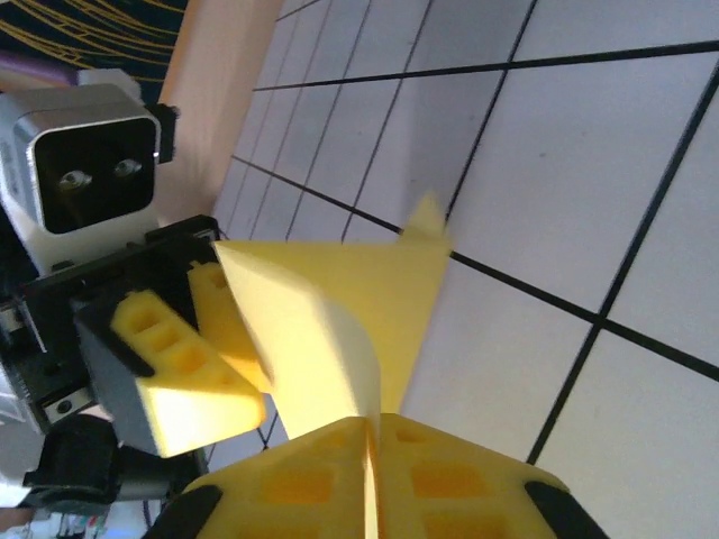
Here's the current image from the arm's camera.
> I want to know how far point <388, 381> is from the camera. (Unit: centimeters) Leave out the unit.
12.6
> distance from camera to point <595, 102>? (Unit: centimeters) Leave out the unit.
18.0
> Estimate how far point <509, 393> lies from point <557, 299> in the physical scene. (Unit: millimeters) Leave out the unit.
44
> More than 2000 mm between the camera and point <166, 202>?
no
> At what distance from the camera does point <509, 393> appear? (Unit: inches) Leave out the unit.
7.2
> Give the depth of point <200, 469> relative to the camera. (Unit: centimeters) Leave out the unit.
48.1
